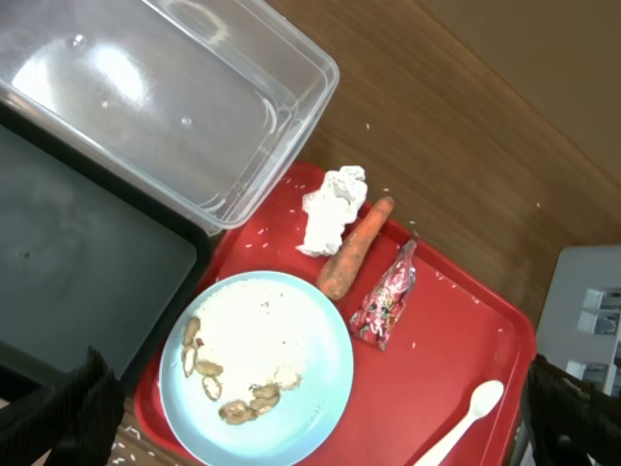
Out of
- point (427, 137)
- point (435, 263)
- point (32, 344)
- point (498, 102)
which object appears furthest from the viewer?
point (498, 102)

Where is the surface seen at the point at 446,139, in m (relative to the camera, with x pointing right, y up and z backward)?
(0.178, 0.122, -0.542)

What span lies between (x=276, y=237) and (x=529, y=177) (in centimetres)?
38.4

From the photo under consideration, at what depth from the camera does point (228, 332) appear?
40.3cm

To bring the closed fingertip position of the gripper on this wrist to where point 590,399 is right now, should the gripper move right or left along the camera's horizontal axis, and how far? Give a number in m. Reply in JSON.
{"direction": "right", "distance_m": 0.047}

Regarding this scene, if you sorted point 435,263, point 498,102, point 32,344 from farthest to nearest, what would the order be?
point 498,102 > point 435,263 > point 32,344

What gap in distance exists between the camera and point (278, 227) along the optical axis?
442 mm

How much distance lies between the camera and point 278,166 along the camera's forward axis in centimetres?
34.7

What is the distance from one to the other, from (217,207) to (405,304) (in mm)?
235

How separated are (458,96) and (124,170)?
1.405 feet

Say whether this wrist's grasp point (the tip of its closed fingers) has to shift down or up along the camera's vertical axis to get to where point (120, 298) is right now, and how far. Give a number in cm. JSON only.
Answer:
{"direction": "down", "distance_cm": 2.5}

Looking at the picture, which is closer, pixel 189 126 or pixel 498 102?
pixel 189 126

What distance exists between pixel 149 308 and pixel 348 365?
0.20m

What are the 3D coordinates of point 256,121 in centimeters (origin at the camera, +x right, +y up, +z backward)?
(-5.7, 12.0, -45.2)

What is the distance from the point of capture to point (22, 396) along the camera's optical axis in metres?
0.34

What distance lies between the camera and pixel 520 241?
559mm

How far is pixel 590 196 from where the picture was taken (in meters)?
0.62

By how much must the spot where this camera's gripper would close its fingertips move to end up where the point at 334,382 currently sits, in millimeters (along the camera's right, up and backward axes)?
(23, -118, -330)

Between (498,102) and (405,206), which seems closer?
(405,206)

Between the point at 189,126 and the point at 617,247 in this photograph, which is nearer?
the point at 189,126

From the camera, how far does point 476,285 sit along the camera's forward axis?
505 mm

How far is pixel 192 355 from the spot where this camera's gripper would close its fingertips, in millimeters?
323

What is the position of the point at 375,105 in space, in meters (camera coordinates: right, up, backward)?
(0.080, 0.156, -0.511)

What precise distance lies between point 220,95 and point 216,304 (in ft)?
0.71

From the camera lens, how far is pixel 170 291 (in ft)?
1.29

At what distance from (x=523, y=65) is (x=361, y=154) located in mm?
274

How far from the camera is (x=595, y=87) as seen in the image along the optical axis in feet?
1.75
